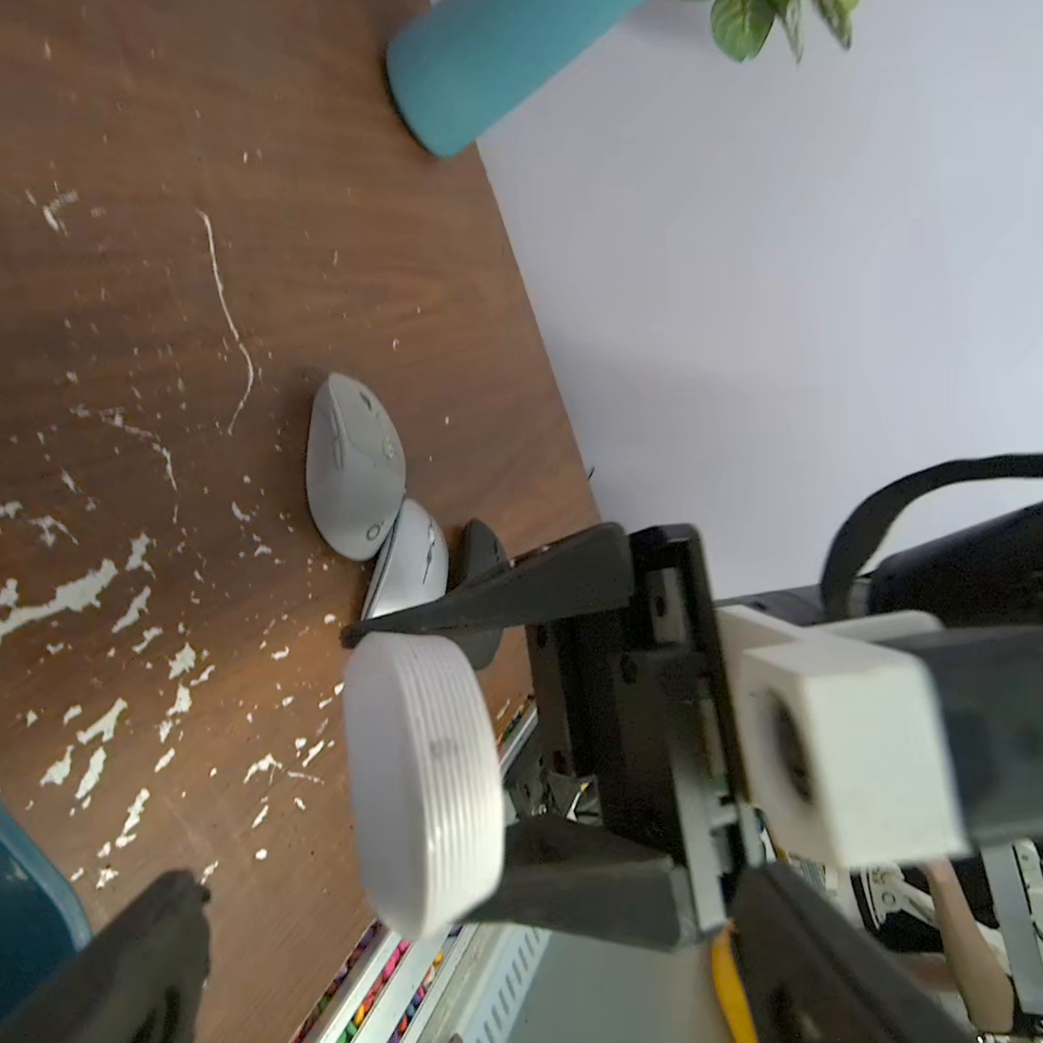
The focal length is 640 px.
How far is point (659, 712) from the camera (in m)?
0.168
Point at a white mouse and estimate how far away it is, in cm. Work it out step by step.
Pixel: (354, 447)
Endpoints: (355, 381), (355, 560)
Apparent size = 560 - 381 = 179 px
Real size ≈ 10.3 cm
Depth = focal length * real size / apparent size = 640 * 10.3 / 179 = 36.8 cm
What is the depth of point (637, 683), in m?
0.173
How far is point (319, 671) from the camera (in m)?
0.360
